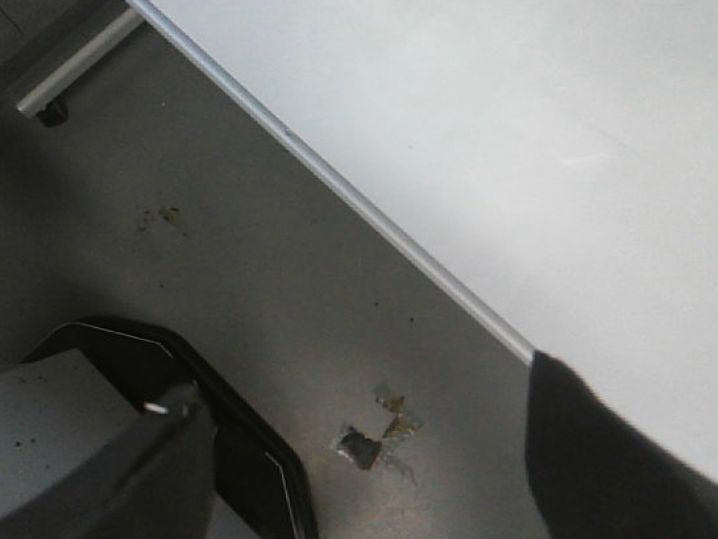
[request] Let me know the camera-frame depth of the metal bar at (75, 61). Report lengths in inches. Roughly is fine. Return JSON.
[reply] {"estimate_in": 44}
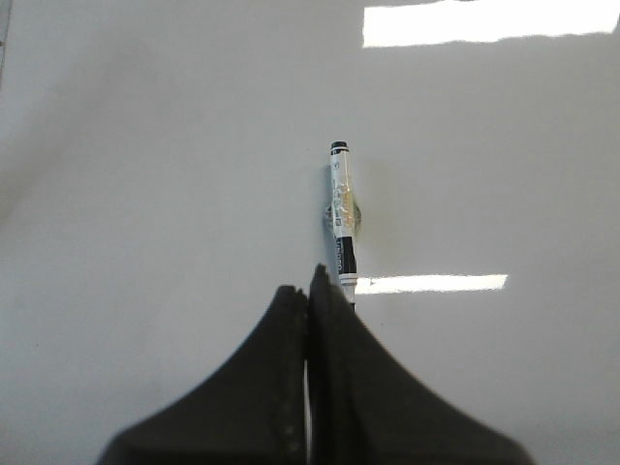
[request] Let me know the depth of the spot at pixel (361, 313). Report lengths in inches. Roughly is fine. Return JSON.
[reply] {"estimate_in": 15}
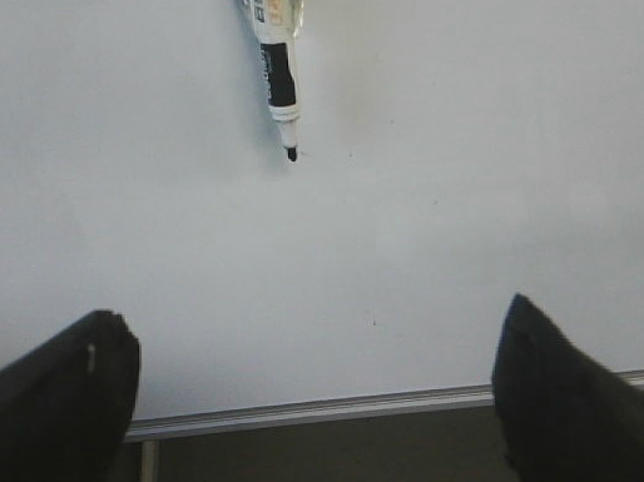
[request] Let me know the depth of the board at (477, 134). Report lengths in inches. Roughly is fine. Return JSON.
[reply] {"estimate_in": 12}
